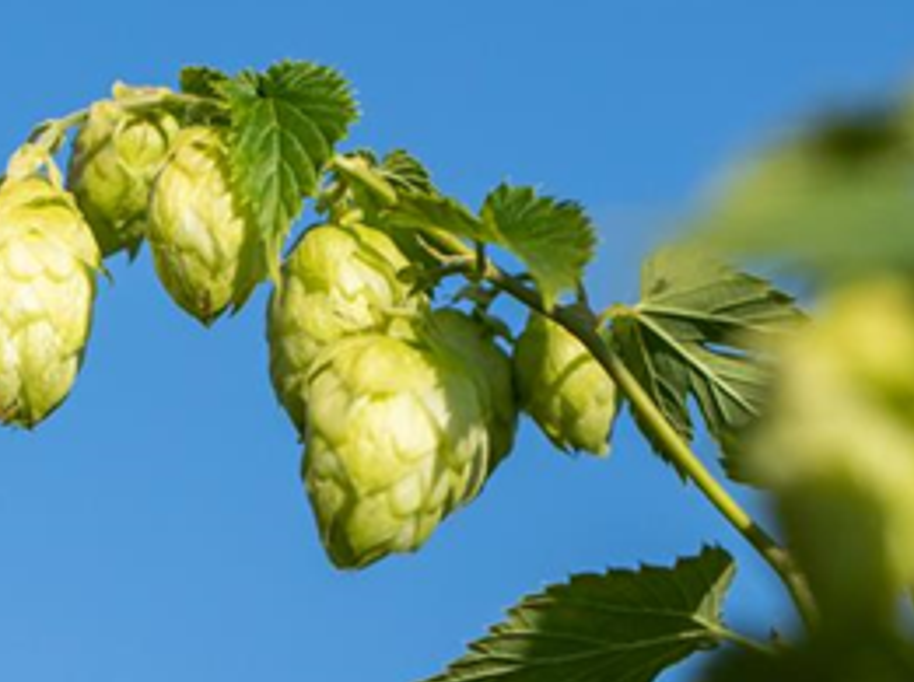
[request] Find the distance between the green hop cone at (22, 299) and the point at (439, 389).
[reply] roughly 7.8 centimeters
[request] Is the hop cone at (404, 435) less than 100 centimeters away from where the picture was taken?
[reply] yes
[request] In the actual world, the point at (337, 400) is how far from the hop cone at (404, 435)?
[reply] roughly 1.1 centimeters
[request] how far away is the green hop cone at (22, 299) from the camera in this shot
[reply] roughly 56.6 centimeters
[request] how far apart the point at (103, 201) and the point at (600, 652)
[reply] roughly 11.9 centimeters
[request] Distance of the point at (103, 201) from the lens?
[reply] roughly 58.9 centimeters
[request] Give me the range from the camera to the point at (600, 652).
[reply] roughly 51.7 centimeters
[request] Guess how far the point at (337, 400) is from the lens.
[reply] roughly 51.3 centimeters
